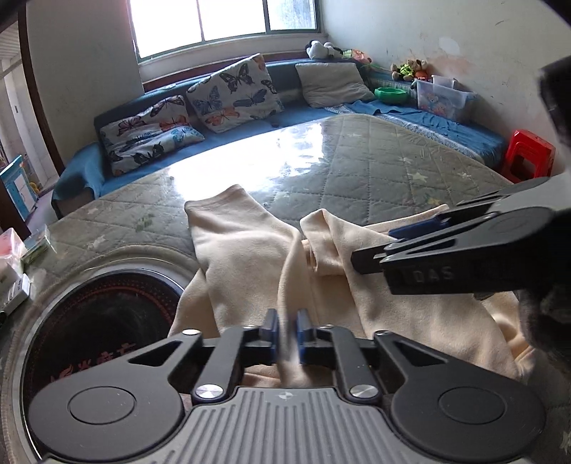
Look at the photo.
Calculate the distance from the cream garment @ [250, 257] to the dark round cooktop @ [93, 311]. 17.7 centimeters.
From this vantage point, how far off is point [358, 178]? 33.1 centimeters.
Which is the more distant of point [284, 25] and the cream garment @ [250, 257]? Point [284, 25].
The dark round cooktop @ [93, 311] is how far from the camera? 21.3 centimeters.
